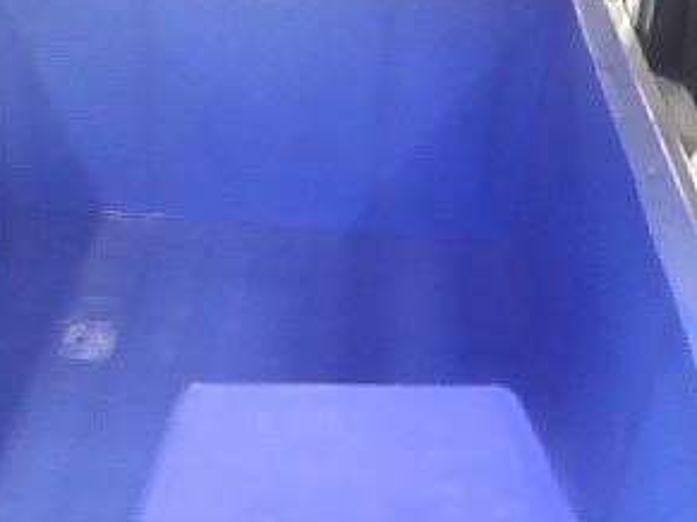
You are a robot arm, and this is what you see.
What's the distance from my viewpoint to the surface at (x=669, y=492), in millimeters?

About 368 mm

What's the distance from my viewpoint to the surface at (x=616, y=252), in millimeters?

About 473 mm

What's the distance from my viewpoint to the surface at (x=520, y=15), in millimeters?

About 669 mm

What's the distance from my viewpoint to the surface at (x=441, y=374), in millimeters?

About 616 mm

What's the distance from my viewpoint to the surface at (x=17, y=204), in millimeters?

About 725 mm

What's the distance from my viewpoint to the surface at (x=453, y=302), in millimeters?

About 670 mm

